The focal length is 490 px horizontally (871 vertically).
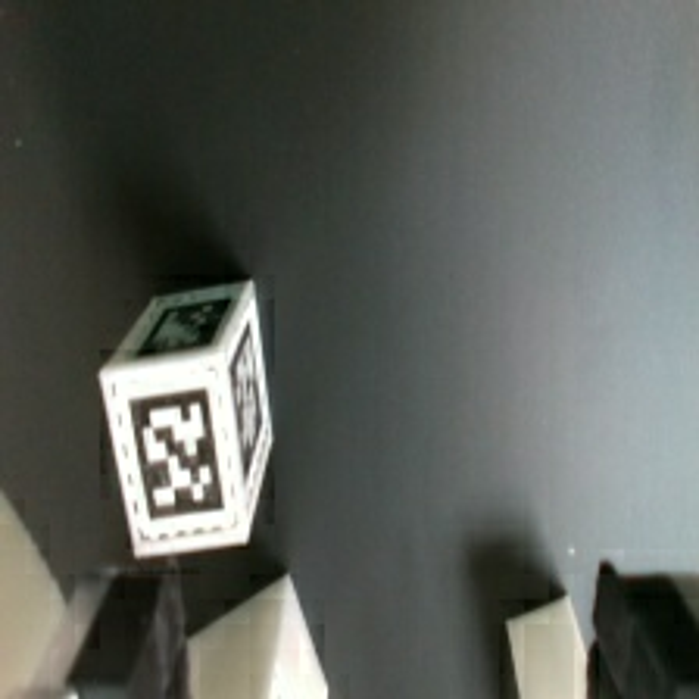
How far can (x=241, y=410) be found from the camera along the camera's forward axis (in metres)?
0.131

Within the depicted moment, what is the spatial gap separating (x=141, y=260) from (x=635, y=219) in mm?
139

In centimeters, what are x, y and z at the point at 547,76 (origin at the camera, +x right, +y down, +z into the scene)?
(5.0, -3.9, 12.8)

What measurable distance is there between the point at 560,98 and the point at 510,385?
1.87 inches

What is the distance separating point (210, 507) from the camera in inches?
5.00

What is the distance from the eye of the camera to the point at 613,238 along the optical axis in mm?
137

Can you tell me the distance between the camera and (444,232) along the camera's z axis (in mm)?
139

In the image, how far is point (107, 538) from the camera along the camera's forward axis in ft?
0.547

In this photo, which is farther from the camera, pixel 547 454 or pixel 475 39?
pixel 547 454

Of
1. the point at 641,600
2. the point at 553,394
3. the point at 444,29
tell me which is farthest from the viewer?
the point at 553,394

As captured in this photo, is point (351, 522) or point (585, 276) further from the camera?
point (351, 522)

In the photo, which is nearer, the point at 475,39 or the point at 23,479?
the point at 475,39

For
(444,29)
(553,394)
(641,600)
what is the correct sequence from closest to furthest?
(641,600) → (444,29) → (553,394)

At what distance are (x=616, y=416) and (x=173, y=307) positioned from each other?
0.132m

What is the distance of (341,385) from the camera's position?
0.150m

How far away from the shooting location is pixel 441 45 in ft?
0.420

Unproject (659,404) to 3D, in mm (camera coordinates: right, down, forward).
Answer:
(91, 10, 147)

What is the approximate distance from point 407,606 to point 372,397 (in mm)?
46

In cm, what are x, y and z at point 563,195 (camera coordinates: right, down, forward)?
(5.7, -2.3, 13.5)

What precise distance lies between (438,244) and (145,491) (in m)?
0.087

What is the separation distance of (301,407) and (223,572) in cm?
4.5

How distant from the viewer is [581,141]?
0.132 meters

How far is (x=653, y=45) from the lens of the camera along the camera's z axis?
125 mm
